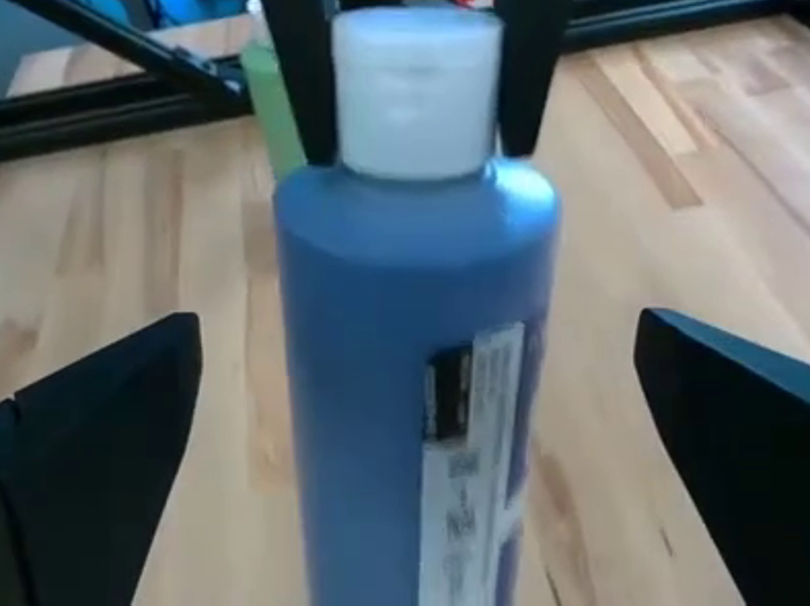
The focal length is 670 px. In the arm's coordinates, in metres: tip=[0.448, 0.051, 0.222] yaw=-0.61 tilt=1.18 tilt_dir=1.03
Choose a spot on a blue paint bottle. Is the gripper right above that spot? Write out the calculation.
Blue paint bottle: pixel (414, 226)
Going straight down, the gripper lands at: (437, 343)
Error right in the image ≈ -0.002 m
Error up in the image ≈ 0.005 m
Image right, in the arm's axes = (cos(yaw), sin(yaw)) = (cos(-0.61), sin(-0.61)) = (0.820, -0.573)
Image up, in the arm's axes = (-sin(yaw), cos(yaw)) = (0.573, 0.820)
Move = error right × image right + error up × image up = -0.002 × (0.820, -0.573) + 0.005 × (0.573, 0.820) = (0.001, 0.005) m
New position = tip + move = (0.448, 0.051) + (0.001, 0.005) = (0.449, 0.056) m
Length of the move = √(0.001² + 0.005²) = 0.005 m
Lined up (within 0.02 m)? 0.005 < 0.02, so yes
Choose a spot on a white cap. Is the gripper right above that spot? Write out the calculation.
White cap: pixel (414, 54)
Going straight down, the gripper lands at: (437, 343)
Error right in the image ≈ 0.002 m
Error up in the image ≈ 0.017 m
Image right, in the arm's axes = (cos(yaw), sin(yaw)) = (cos(-0.61), sin(-0.61)) = (0.820, -0.573)
Image up, in the arm's axes = (-sin(yaw), cos(yaw)) = (0.573, 0.820)
Move = error right × image right + error up × image up = 0.002 × (0.820, -0.573) + 0.017 × (0.573, 0.820) = (0.011, 0.013) m
New position = tip + move = (0.448, 0.051) + (0.011, 0.013) = (0.459, 0.064) m
Length of the move = √(0.011² + 0.013²) = 0.017 m
Lined up (within 0.02 m)? 0.017 < 0.02, so yes
